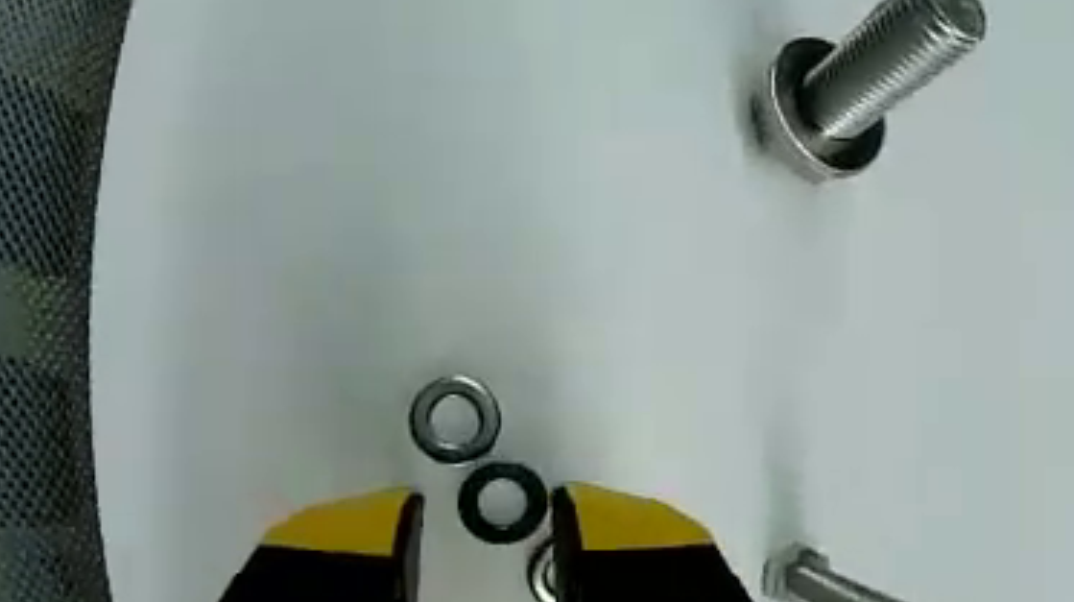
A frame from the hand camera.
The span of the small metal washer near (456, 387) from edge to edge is 2.0 centimeters.
